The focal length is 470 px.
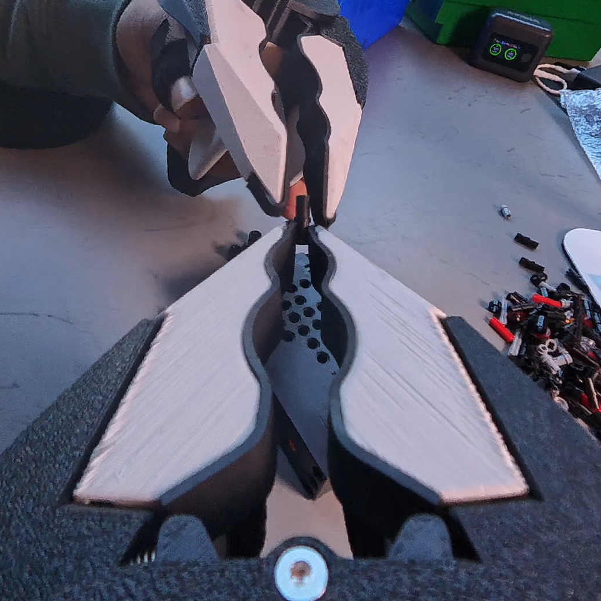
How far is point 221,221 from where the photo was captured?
0.934ft

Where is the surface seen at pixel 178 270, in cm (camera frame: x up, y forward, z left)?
(1.7, 25.3, 6.5)

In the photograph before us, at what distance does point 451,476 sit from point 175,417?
1.69 inches

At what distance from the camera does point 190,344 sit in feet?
0.30

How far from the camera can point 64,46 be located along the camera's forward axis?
266 millimetres

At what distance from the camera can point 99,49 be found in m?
0.26

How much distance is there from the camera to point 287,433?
0.657 ft

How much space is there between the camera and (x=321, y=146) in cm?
16.3

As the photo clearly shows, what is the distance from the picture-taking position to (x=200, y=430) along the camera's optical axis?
7.4 cm

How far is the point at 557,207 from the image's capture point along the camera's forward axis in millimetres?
371

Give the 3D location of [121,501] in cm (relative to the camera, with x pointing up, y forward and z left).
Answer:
(-2.7, 6.5, 2.4)

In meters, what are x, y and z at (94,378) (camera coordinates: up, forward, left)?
(-0.013, 0.083, 0.036)

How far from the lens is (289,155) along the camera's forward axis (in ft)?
0.62
